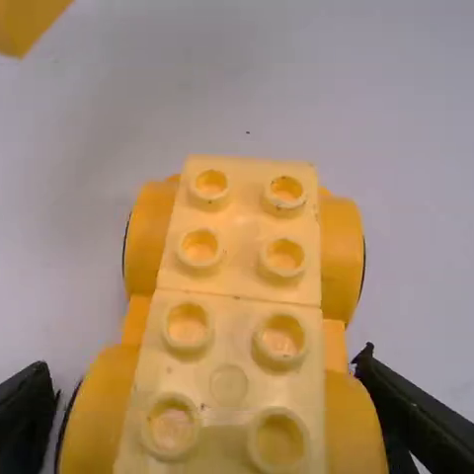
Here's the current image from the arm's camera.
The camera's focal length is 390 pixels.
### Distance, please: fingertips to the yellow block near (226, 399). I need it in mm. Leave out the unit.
36

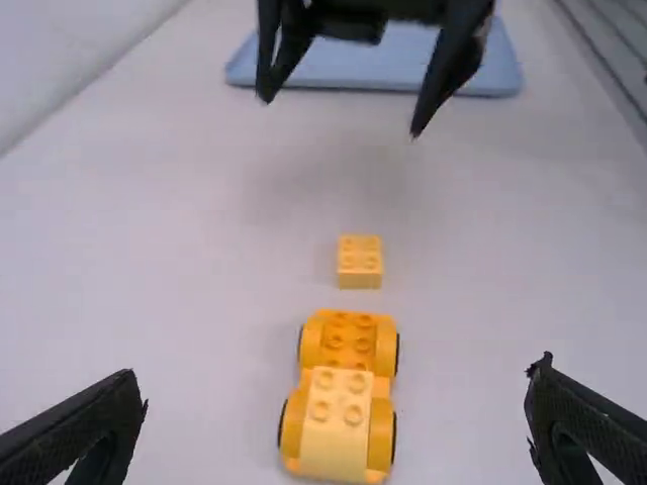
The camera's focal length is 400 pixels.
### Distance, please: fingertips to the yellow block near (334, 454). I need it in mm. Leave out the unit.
114

